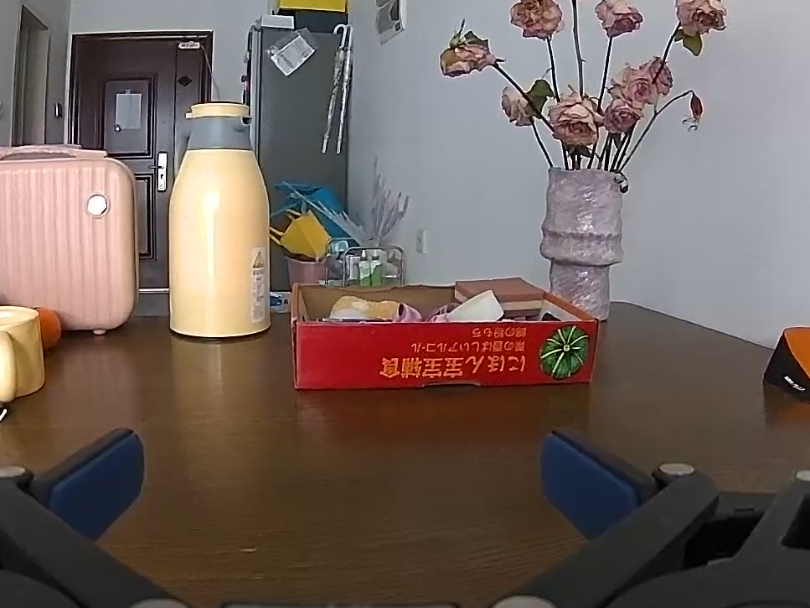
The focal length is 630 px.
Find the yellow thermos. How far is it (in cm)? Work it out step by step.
Location: (218, 224)
Edges: (168, 220), (267, 220)
Size in the image = 267 − 168 = 99 px
Physical size ≈ 13.1 cm
Distance = focal length × physical size / size in the image = 630 × 13.1 / 99 = 83.4 cm
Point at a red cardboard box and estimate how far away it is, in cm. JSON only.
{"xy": [446, 364], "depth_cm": 61.2}
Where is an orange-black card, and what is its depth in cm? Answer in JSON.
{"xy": [809, 364], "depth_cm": 59.1}
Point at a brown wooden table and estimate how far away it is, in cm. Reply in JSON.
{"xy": [265, 439], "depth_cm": 49.5}
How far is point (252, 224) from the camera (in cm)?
80.9
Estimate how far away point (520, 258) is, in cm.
157.4
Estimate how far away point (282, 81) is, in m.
3.26
